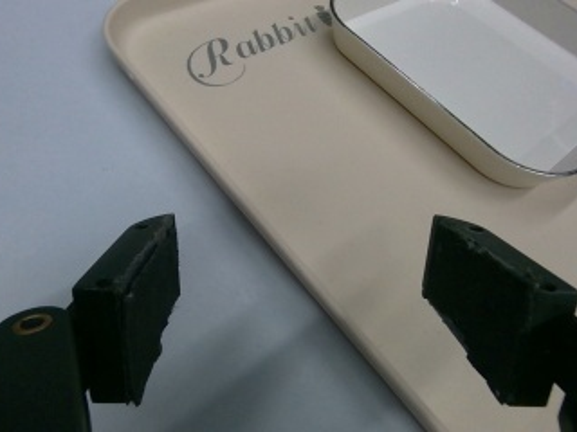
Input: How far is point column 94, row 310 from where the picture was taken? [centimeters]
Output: 6.5 centimeters
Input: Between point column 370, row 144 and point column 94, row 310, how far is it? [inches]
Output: 6.1 inches
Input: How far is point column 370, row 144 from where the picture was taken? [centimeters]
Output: 19.1 centimeters
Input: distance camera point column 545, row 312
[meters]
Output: 0.069 meters
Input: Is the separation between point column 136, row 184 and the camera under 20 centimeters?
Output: yes
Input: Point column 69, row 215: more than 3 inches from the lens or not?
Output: yes
